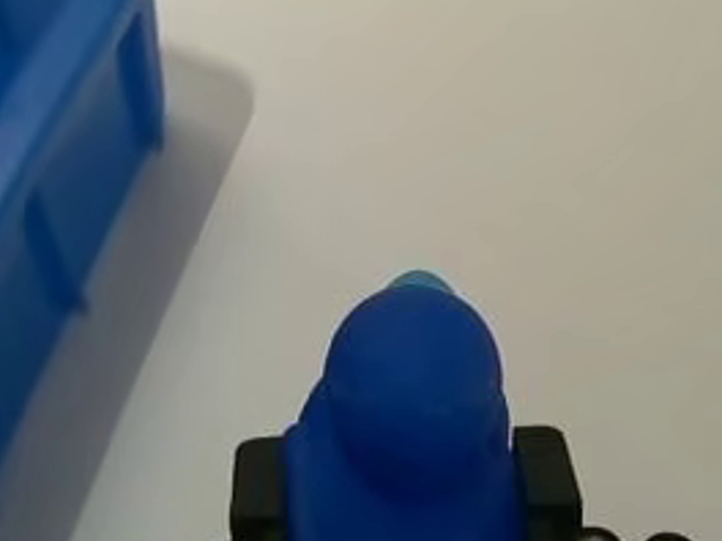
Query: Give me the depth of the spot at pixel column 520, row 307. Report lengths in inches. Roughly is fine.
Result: 10 in.
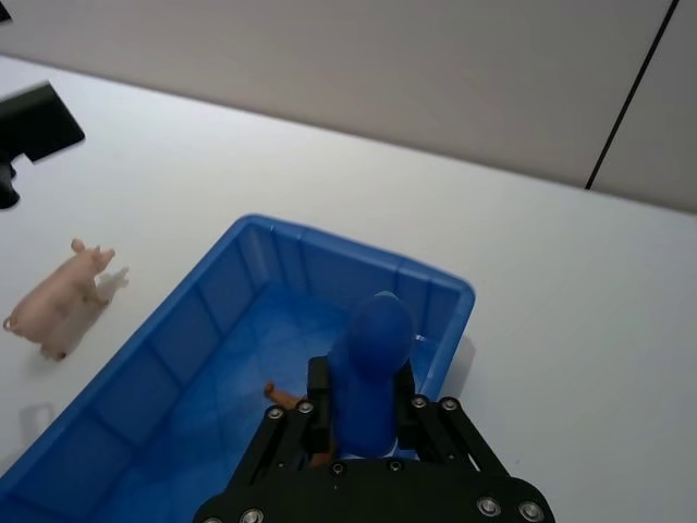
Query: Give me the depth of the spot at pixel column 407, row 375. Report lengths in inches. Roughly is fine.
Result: 6 in.
